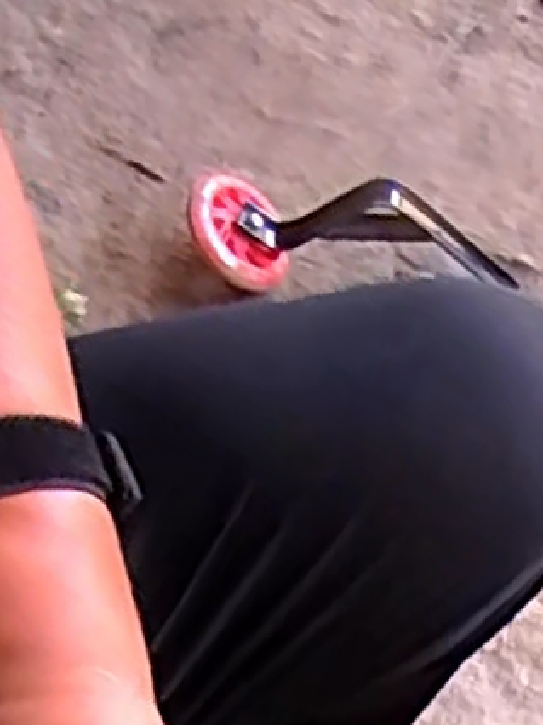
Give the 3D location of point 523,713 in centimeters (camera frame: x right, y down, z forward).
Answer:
(17.3, 24.0, 82.2)

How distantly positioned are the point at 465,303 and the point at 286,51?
2.857 feet

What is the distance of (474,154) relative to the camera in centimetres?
116.2

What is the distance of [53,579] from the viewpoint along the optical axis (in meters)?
0.281

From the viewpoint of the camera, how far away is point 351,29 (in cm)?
126.4

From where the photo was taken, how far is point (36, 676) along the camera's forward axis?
0.273 meters

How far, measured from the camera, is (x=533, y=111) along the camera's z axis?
3.898ft

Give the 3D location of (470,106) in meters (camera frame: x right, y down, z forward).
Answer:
(0.203, -0.261, 1.203)

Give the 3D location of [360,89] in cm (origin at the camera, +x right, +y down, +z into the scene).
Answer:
(9.1, -28.1, 122.3)

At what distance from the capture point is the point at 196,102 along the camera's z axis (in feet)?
3.900

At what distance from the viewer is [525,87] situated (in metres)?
1.209

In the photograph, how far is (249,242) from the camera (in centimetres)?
100.1

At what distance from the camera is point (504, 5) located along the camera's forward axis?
128.3 centimetres
